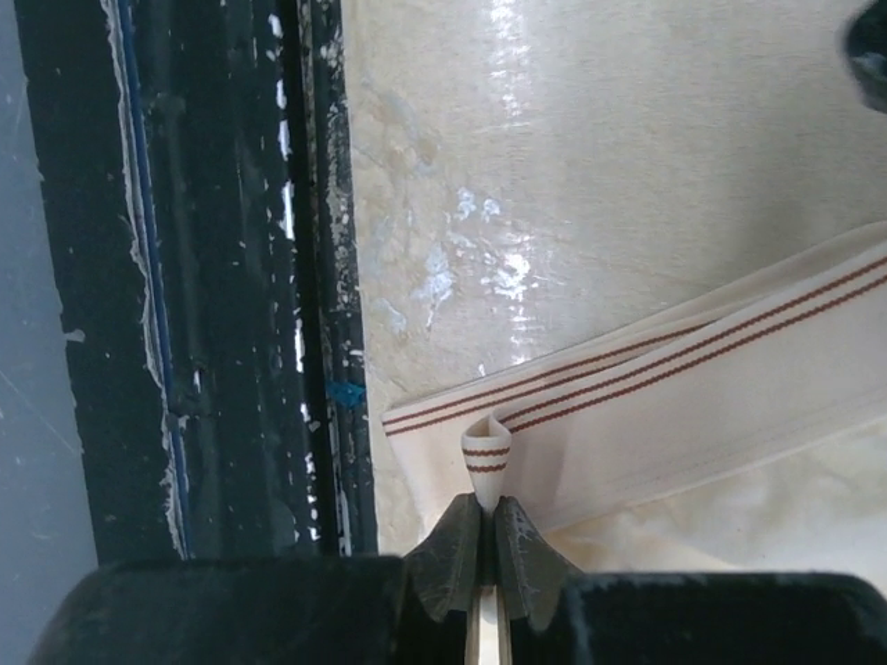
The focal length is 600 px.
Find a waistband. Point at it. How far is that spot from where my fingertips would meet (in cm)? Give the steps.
Where the fingertips would meet: at (490, 488), depth ≈ 14.6 cm
Waistband: at (821, 345), depth ≈ 15.2 cm
Forward = object depth − fingertip depth = 15.2 − 14.6 = 0.6 cm
Right of the fingertips ≈ 8.4 cm
Down from the fingertips ≈ -3.5 cm
Distance = √(forward² + right² + down²) = √(0.6² + 8.4² + (-3.5)²) = 9.1 cm
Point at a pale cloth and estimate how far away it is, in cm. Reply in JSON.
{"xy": [780, 430], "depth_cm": 15.9}
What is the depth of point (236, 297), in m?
0.21
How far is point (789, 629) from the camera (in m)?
0.03
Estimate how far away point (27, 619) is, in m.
0.28
